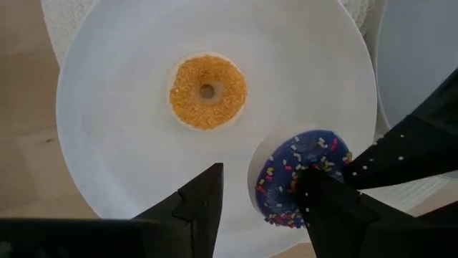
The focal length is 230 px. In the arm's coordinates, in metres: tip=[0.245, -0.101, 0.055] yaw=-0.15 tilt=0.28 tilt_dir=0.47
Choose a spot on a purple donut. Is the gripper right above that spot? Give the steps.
Purple donut: at (311, 155)
Going straight down, the gripper lands at: (252, 171)
Error right in the image: about 0.019 m
Error up in the image: about 0.012 m
Image right, in the arm's axes = (cos(yaw), sin(yaw)) = (cos(-0.15), sin(-0.15)) = (0.989, -0.149)
Image up, in the arm's axes = (-sin(yaw), cos(yaw)) = (0.149, 0.989)
Move = error right * image right + error up * image up = 0.019 * (0.989, -0.149) + 0.012 * (0.149, 0.989) = (0.021, 0.009) m
Goal = tip + move = (0.245, -0.101) + (0.021, 0.009) = (0.266, -0.092) m
Length of the move = sqrt(0.021^2 + 0.009^2) = 0.023 m
Lined up (within 0.02 m)? 0.023 >= 0.02, so no
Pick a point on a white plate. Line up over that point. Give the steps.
White plate: at (122, 143)
Going straight down, the gripper lands at: (252, 171)
Error right in the image: about -0.068 m
Error up in the image: about 0.004 m
Image right, in the arm's axes = (cos(yaw), sin(yaw)) = (cos(-0.15), sin(-0.15)) = (0.989, -0.149)
Image up, in the arm's axes = (-sin(yaw), cos(yaw)) = (0.149, 0.989)
Move = error right * image right + error up * image up = -0.068 * (0.989, -0.149) + 0.004 * (0.149, 0.989) = (-0.067, 0.014) m
Goal = tip + move = (0.245, -0.101) + (-0.067, 0.014) = (0.178, -0.087) m
Length of the move = sqrt((-0.067)^2 + 0.014^2) = 0.068 m
Lined up already (within 0.02 m)? 0.068 >= 0.02, so no
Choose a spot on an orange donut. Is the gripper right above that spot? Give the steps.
Orange donut: at (207, 91)
Going straight down, the gripper lands at: (252, 171)
Error right in the image: about -0.016 m
Error up in the image: about 0.036 m
Image right, in the arm's axes = (cos(yaw), sin(yaw)) = (cos(-0.15), sin(-0.15)) = (0.989, -0.149)
Image up, in the arm's axes = (-sin(yaw), cos(yaw)) = (0.149, 0.989)
Move = error right * image right + error up * image up = -0.016 * (0.989, -0.149) + 0.036 * (0.149, 0.989) = (-0.010, 0.038) m
Goal = tip + move = (0.245, -0.101) + (-0.010, 0.038) = (0.235, -0.063) m
Length of the move = sqrt((-0.010)^2 + 0.038^2) = 0.039 m
Lined up (within 0.02 m)? 0.039 >= 0.02, so no
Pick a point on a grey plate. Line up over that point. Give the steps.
Grey plate: at (423, 58)
Going straight down, the gripper lands at: (252, 171)
Error right in the image: about 0.153 m
Error up in the image: about 0.060 m
Image right, in the arm's axes = (cos(yaw), sin(yaw)) = (cos(-0.15), sin(-0.15)) = (0.989, -0.149)
Image up, in the arm's axes = (-sin(yaw), cos(yaw)) = (0.149, 0.989)
Move = error right * image right + error up * image up = 0.153 * (0.989, -0.149) + 0.060 * (0.149, 0.989) = (0.160, 0.037) m
Goal = tip + move = (0.245, -0.101) + (0.160, 0.037) = (0.405, -0.064) m
Length of the move = sqrt(0.160^2 + 0.037^2) = 0.164 m
Lined up already (within 0.02 m)? 0.164 >= 0.02, so no
